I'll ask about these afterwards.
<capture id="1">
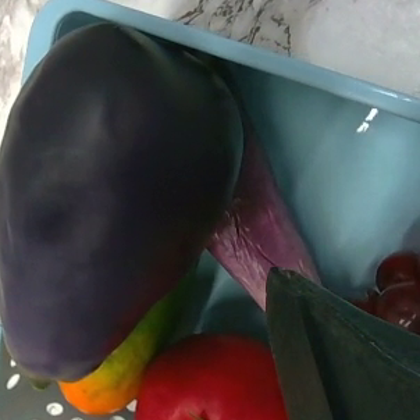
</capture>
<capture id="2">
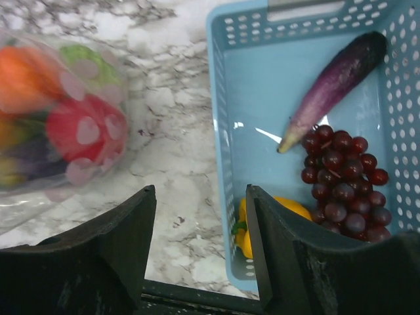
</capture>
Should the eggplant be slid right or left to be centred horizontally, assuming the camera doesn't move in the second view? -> Left.
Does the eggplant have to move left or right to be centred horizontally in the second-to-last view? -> Right.
